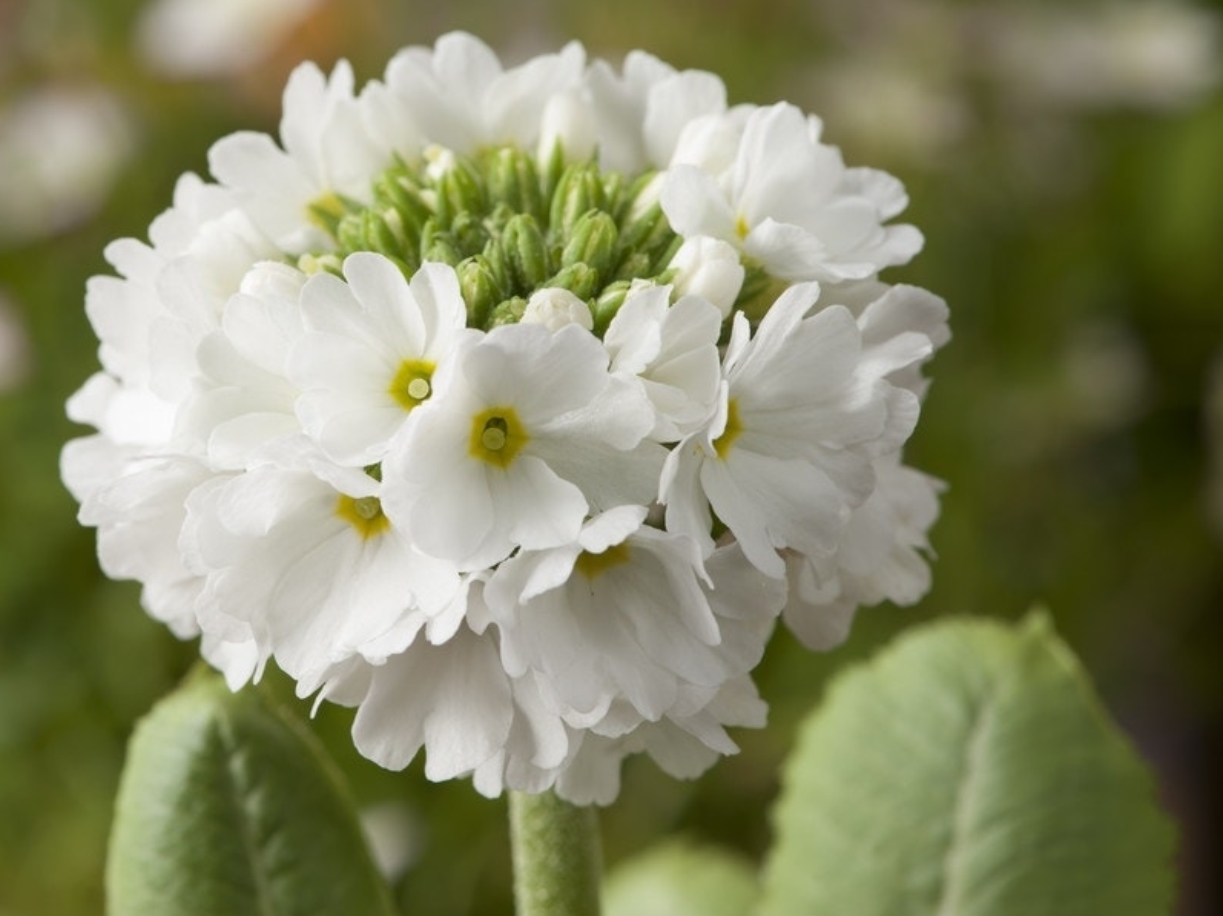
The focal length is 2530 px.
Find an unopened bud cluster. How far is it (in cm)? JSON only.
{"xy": [508, 229], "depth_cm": 18.9}
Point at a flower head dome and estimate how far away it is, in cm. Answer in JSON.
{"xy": [516, 405], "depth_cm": 17.5}
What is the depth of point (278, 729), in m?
0.204
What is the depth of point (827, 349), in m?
0.175
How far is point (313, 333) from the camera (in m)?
0.175
